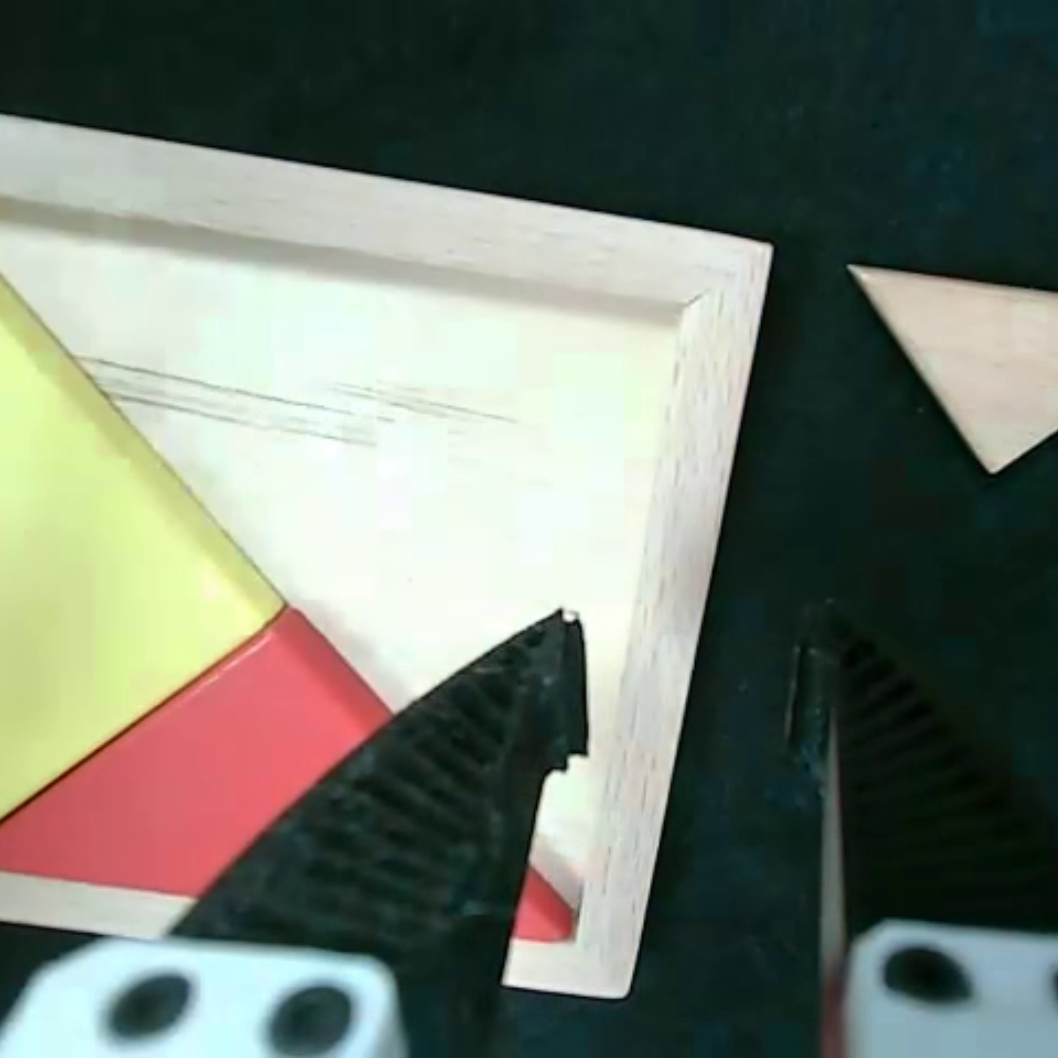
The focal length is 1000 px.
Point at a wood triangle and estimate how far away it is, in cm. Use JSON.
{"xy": [1023, 355], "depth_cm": 13.2}
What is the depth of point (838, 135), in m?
0.131
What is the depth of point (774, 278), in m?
0.136
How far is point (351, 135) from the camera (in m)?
0.131
